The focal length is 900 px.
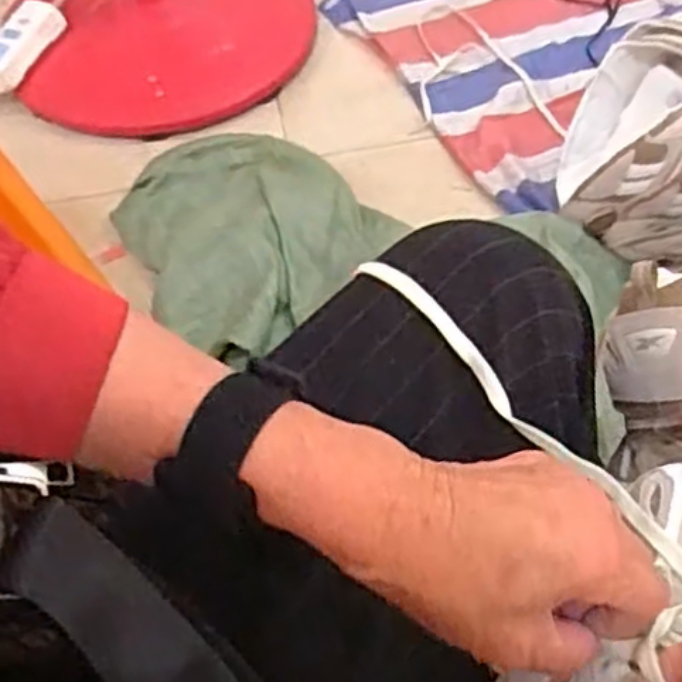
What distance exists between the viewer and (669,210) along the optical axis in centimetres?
87.4

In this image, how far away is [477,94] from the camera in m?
1.212

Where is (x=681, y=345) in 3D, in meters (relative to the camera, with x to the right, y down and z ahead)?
(0.209, 0.003, 0.524)

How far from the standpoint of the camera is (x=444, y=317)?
1.447 ft

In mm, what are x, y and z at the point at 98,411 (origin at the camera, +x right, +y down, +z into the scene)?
(-75, 24, 312)

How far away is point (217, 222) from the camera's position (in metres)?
1.102

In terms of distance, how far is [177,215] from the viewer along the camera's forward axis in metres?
1.121

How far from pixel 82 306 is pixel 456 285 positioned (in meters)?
0.190

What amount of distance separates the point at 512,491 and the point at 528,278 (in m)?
0.171

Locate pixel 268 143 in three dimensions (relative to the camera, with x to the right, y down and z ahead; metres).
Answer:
(-0.079, -0.241, 1.180)

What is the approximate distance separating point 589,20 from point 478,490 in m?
1.141

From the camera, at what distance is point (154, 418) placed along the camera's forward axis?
313 millimetres

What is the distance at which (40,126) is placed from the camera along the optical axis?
1274 millimetres

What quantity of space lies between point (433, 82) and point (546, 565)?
1031 mm

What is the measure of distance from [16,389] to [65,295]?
0.037 m

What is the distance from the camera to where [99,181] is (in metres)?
1.244

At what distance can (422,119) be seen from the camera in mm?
1201
